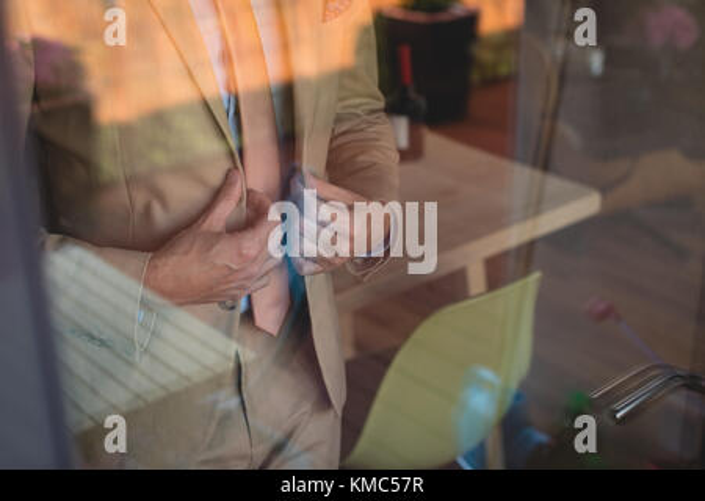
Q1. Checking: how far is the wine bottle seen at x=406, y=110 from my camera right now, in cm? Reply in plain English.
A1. From the lens, the wine bottle seen at x=406, y=110 is about 286 cm away.

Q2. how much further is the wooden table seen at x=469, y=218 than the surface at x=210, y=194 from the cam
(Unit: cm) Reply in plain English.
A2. The wooden table seen at x=469, y=218 sits deeper in the scene than the surface at x=210, y=194, by 71 cm.

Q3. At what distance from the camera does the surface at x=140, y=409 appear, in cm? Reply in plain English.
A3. In this image, the depth of the surface at x=140, y=409 is roughly 245 cm.

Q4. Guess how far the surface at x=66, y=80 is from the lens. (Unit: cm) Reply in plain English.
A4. The scene depth at the surface at x=66, y=80 is 224 cm.

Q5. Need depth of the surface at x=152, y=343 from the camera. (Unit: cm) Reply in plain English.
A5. The surface at x=152, y=343 lies at roughly 242 cm from the camera.

